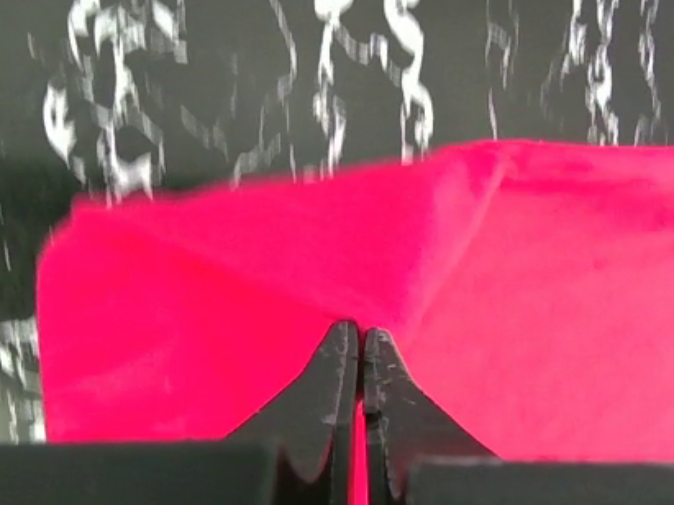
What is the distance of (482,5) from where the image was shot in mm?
371

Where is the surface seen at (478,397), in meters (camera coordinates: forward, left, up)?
(0.343, -0.077, -0.079)

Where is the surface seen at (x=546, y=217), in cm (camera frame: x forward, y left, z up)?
(36.0, -12.0, 2.0)

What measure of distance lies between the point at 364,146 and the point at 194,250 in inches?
4.40

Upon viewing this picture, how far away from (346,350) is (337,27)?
252 mm

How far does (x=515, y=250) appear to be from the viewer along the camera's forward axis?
35.2 cm

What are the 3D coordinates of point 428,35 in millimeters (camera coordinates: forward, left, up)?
(356, -52, 121)

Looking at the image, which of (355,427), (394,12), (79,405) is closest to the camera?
(355,427)

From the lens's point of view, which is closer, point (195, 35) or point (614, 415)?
point (195, 35)

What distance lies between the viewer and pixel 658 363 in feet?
1.276

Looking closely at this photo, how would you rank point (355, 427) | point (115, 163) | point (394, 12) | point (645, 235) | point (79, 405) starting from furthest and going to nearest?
point (645, 235), point (394, 12), point (115, 163), point (79, 405), point (355, 427)

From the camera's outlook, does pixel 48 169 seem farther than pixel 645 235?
No

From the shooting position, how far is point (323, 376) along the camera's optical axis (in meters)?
0.110

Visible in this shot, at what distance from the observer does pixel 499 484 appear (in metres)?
0.033

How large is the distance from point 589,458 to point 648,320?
95mm

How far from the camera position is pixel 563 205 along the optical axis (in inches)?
14.35

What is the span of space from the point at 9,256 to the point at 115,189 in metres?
0.052

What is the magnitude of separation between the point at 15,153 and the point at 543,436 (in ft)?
0.994

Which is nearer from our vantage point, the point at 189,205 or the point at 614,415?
the point at 189,205

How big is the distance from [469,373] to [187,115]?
196mm

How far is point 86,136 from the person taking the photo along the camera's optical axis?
28.9 cm

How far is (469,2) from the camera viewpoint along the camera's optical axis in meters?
0.367

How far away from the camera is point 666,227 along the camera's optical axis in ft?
1.293
